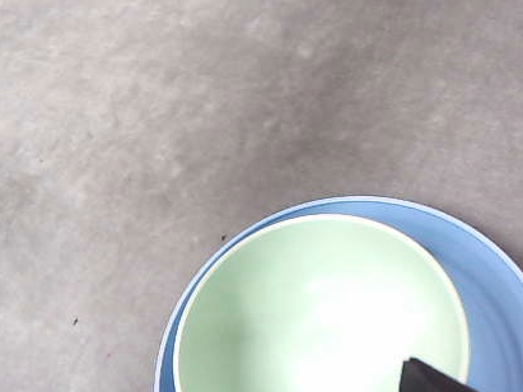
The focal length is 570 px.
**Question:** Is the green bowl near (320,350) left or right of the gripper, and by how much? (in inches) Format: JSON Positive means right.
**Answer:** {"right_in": 3}

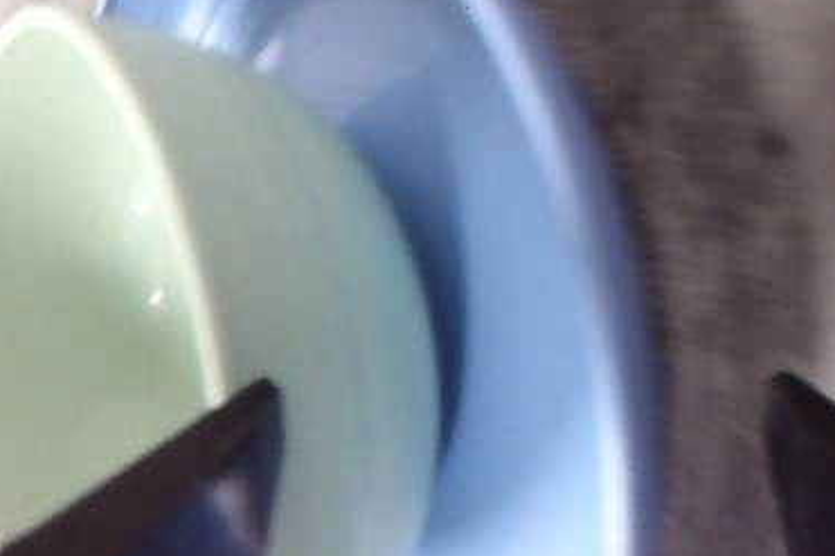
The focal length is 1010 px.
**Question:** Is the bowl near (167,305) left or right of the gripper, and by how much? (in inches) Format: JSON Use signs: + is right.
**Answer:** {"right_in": -3}

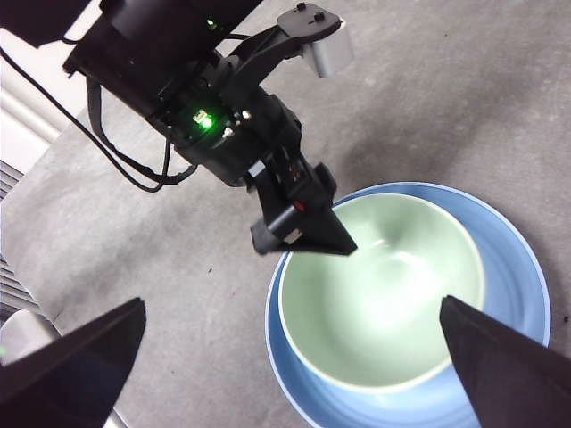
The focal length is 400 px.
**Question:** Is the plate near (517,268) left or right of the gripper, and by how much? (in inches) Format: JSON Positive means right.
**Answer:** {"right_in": 6}

